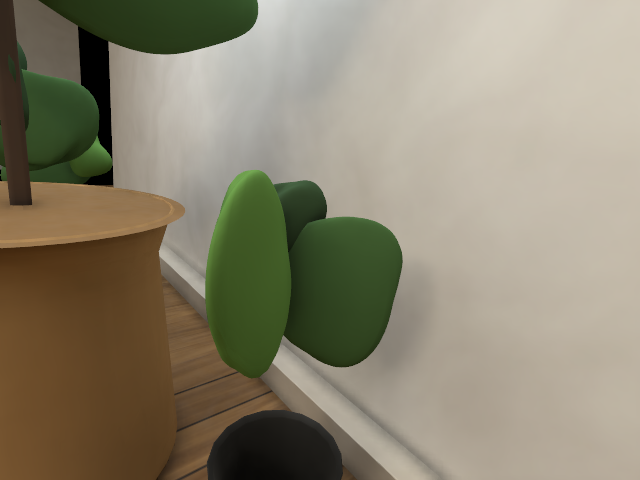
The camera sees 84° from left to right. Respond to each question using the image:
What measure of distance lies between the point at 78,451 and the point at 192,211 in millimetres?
1158

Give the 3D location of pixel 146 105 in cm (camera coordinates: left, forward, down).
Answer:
(97.9, 199.4, -75.9)

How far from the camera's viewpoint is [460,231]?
2.102ft

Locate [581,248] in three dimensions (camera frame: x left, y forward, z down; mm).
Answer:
(-373, 505, 12)

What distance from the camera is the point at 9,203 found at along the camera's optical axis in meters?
0.615

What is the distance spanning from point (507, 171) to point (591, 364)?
30.9 cm

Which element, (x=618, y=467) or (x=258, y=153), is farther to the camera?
(x=258, y=153)

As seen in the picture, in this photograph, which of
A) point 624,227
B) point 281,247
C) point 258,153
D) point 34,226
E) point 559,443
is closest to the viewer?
point 281,247

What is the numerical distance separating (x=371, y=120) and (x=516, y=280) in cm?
43.7

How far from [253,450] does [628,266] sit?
0.654 m

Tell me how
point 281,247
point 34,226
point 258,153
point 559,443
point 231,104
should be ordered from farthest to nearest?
1. point 231,104
2. point 258,153
3. point 559,443
4. point 34,226
5. point 281,247

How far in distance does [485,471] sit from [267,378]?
24.20 inches

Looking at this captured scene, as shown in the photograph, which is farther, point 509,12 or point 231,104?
point 231,104

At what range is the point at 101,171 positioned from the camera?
3.827 feet

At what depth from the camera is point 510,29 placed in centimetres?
55.1

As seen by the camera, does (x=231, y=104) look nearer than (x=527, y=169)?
No

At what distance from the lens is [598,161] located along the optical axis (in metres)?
0.482

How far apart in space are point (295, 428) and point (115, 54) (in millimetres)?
2768

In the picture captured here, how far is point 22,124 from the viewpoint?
585 millimetres

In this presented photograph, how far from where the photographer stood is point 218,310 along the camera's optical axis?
0.319m

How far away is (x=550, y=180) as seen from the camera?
0.527 m

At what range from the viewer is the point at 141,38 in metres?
0.695

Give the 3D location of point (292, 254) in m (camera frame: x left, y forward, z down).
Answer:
(0.037, 0.478, 0.020)
